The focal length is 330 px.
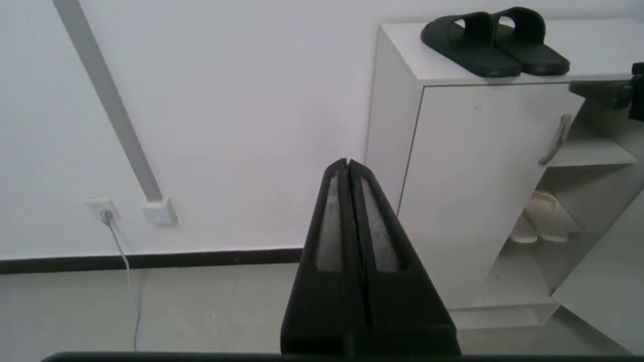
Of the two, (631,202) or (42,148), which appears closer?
(631,202)

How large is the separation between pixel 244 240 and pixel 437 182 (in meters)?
0.609

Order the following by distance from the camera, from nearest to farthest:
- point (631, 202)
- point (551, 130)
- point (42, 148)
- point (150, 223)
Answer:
1. point (551, 130)
2. point (631, 202)
3. point (42, 148)
4. point (150, 223)

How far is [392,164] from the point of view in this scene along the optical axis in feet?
1.729

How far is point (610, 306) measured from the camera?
69.3 centimetres

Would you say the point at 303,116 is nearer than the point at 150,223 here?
Yes

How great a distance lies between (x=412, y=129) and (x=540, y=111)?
177mm

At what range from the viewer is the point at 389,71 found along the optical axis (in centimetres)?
51.4

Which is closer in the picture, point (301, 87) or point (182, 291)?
point (301, 87)

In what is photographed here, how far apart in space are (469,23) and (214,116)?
49.5cm

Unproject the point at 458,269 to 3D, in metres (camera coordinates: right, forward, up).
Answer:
(0.288, 0.669, -0.176)

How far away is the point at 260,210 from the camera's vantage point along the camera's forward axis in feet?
2.816

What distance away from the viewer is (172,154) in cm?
73.1

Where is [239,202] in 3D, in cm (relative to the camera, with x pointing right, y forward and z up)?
(-20.4, 83.6, -4.5)

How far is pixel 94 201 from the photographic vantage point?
799 mm

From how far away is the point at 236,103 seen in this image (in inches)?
26.23

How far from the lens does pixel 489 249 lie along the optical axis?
24.83 inches

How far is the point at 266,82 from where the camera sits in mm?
647

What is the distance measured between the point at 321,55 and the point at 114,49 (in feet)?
1.246

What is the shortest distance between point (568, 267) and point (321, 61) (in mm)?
713

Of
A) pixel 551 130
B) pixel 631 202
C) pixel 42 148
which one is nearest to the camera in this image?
pixel 551 130

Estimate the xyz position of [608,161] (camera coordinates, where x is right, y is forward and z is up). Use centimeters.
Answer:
(53.0, 58.3, 4.3)

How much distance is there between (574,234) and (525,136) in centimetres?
42.1
